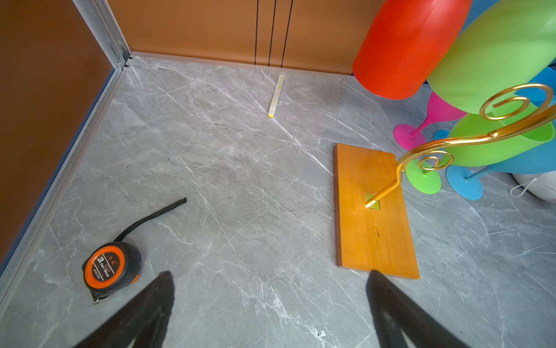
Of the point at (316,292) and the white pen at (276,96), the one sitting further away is the white pen at (276,96).
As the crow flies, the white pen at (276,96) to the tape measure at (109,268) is 40 centimetres.
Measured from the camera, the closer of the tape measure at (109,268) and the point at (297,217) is the tape measure at (109,268).
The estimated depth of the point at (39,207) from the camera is 31 centimetres.
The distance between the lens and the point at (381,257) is 30 centimetres.
